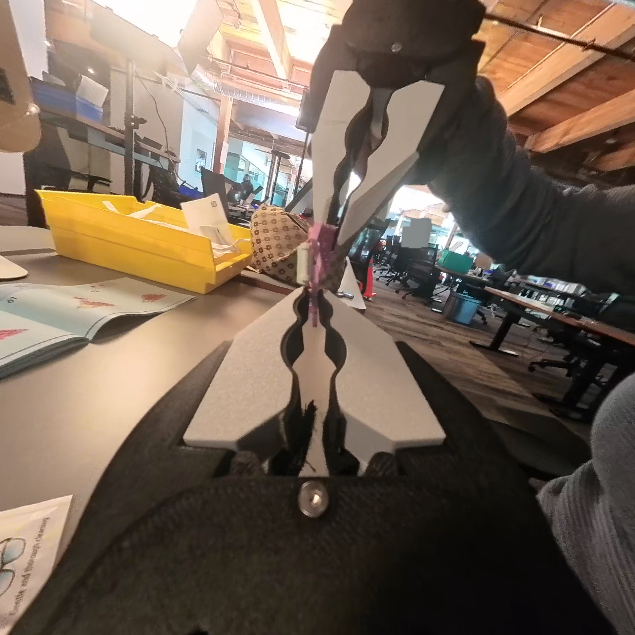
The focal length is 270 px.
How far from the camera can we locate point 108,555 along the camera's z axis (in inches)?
1.74

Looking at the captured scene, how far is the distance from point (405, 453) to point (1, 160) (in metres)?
5.85

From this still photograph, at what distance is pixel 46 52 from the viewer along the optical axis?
12.688ft

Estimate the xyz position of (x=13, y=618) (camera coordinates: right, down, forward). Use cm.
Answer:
(-11.2, 11.1, 9.8)

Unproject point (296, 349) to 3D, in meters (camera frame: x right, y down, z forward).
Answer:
(-0.008, 0.012, 0.102)

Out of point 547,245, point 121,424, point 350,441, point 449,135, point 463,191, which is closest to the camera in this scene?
point 350,441

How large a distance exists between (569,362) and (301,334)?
12.327ft

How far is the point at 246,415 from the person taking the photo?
7.0 centimetres

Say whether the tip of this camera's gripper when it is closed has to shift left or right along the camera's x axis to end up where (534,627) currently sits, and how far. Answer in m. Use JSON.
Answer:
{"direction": "right", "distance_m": 0.030}

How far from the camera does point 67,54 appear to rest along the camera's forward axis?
12.912 feet

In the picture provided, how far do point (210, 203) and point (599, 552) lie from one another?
0.69 m

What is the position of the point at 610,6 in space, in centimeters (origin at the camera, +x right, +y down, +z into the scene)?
(270.1, -286.3, 245.5)

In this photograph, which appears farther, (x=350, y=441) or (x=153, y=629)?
(x=350, y=441)

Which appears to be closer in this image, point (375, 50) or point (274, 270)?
point (375, 50)

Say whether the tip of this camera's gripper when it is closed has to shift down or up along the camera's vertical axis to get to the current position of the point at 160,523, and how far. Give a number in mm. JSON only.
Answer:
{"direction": "down", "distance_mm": 51}

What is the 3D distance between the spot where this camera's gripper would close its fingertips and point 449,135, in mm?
181

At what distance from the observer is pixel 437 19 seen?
5.71 inches

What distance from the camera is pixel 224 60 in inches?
193.35

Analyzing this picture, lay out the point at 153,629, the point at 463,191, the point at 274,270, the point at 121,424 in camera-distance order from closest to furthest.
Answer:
the point at 153,629 < the point at 121,424 < the point at 463,191 < the point at 274,270

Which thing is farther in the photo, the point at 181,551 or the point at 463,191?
the point at 463,191

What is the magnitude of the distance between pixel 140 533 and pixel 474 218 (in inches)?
14.32

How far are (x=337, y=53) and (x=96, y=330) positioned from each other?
309mm

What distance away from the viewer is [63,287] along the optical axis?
13.37 inches

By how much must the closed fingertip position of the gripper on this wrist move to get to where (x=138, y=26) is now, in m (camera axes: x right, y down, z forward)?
(-0.481, -0.767, 0.563)

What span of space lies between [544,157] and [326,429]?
6.79 m

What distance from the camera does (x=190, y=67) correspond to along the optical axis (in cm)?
77.4

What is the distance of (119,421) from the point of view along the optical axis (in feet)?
0.62
